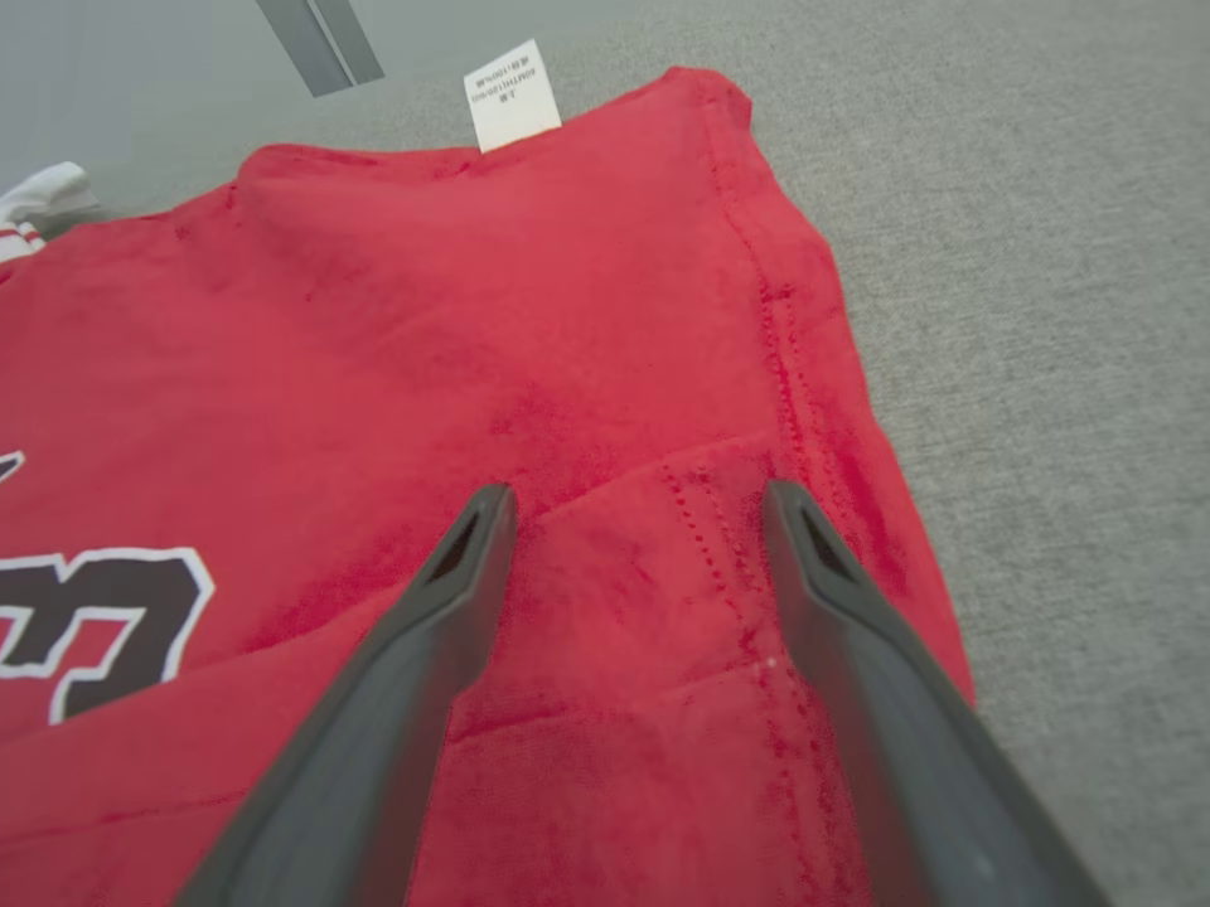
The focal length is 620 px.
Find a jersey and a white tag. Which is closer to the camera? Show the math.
Jersey: at (437, 315), depth ≈ 14.5 cm
White tag: at (513, 96), depth ≈ 19.2 cm
Comparison: 14.5 < 19.2
Closer: jersey
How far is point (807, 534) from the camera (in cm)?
9.2
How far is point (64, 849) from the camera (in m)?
0.099
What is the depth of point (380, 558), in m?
0.122
